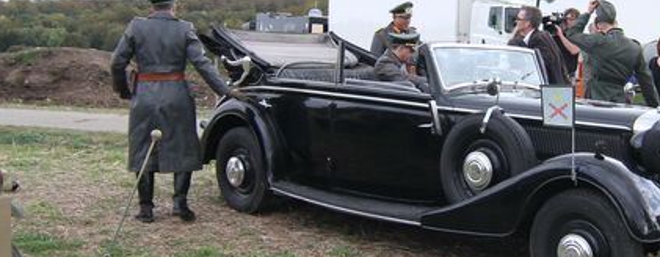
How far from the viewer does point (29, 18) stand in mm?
38301

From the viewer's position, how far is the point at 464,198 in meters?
5.24

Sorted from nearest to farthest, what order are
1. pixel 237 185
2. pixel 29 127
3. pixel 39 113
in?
pixel 237 185, pixel 29 127, pixel 39 113

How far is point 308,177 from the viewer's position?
6.59 metres

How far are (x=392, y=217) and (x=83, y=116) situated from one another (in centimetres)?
998

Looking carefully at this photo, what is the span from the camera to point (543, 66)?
6401 millimetres

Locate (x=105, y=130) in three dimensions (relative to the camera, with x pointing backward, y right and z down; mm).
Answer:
(-12371, -3025, 11)

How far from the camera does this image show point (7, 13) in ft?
133

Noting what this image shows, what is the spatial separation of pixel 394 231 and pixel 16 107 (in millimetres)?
11702

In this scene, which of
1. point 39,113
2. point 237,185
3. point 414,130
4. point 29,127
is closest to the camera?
point 414,130

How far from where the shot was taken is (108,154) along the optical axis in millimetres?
10032

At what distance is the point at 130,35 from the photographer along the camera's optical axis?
629 cm

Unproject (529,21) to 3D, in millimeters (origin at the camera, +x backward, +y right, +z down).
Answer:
(-8057, 1958, -1055)

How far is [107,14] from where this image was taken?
3799 cm

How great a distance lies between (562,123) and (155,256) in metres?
2.75

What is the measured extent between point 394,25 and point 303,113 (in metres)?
1.48

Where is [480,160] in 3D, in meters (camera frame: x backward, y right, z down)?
(-5.13, 0.93, 0.20)

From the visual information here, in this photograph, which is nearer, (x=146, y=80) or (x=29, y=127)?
(x=146, y=80)

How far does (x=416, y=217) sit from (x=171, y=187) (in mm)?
3355

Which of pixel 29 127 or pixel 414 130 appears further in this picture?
pixel 29 127

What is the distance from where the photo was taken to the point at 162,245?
6.02 meters

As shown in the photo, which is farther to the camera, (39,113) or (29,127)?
(39,113)

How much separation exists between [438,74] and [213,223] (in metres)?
2.13
